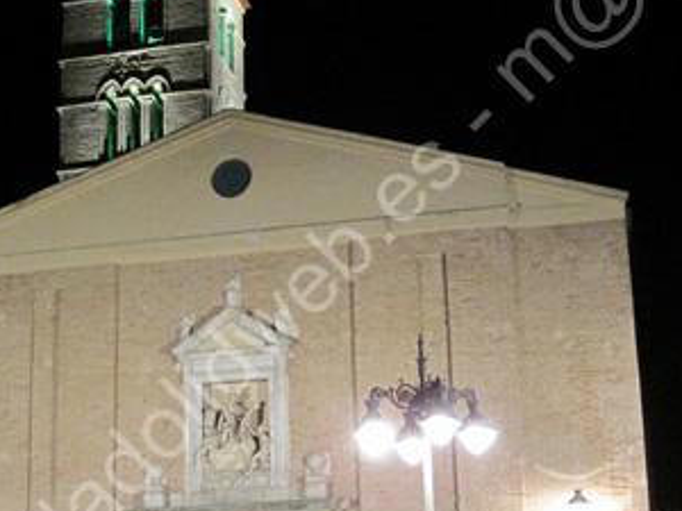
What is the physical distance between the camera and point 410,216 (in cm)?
2468

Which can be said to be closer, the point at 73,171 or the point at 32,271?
the point at 32,271

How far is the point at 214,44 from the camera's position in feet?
130

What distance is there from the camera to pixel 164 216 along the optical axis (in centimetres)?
2568

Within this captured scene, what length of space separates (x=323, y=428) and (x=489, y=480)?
283 centimetres

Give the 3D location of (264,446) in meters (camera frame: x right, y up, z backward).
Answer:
(-1.25, -3.12, -24.08)

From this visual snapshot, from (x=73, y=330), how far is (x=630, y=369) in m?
9.44

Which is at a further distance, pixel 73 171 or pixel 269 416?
pixel 73 171

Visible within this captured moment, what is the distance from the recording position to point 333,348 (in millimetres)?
24287

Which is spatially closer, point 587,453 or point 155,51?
point 587,453

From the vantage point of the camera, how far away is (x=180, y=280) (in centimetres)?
2528

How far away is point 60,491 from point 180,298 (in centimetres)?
383

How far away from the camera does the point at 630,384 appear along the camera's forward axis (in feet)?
75.9

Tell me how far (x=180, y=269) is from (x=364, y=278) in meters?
3.24

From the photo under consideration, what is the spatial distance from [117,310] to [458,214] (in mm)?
6068

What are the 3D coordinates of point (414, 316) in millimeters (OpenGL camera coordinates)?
(1203, -1002, -24136)

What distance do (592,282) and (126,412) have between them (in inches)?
315

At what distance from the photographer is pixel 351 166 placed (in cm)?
2521

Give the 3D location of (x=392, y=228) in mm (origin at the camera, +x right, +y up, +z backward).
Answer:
(849, 452, -24692)

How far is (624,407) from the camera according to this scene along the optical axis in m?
23.0

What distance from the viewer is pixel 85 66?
40090 mm
